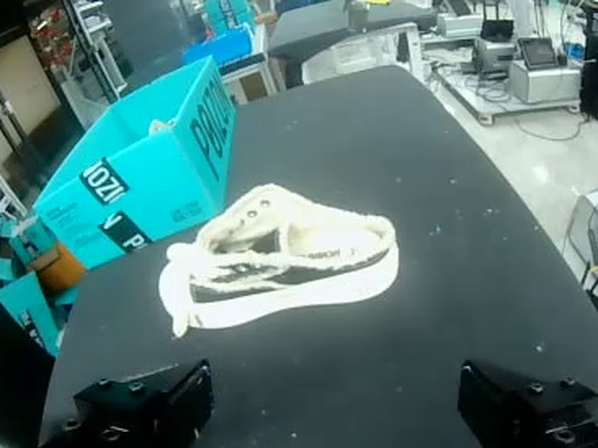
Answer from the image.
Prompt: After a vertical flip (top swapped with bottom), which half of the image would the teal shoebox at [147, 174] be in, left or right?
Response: left

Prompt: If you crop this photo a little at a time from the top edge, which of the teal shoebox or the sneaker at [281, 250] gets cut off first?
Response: the teal shoebox

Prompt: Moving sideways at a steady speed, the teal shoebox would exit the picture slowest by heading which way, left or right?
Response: right

